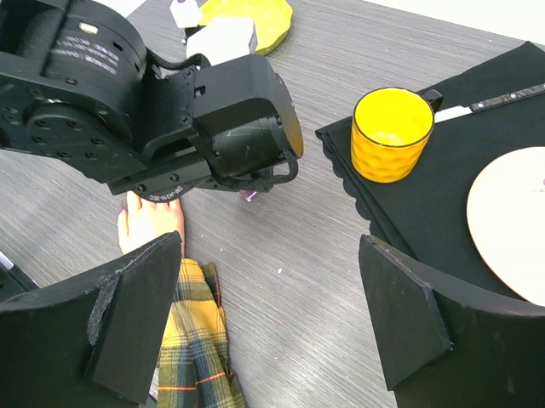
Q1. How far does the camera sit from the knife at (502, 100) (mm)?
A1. 453

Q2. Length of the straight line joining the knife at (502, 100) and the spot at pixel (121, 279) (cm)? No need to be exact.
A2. 53

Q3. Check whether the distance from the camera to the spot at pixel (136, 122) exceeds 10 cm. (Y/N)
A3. Y.

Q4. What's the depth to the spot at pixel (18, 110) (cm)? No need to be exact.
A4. 15

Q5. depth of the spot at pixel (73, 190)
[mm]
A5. 501

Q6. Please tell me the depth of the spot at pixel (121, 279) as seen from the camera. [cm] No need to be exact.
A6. 9

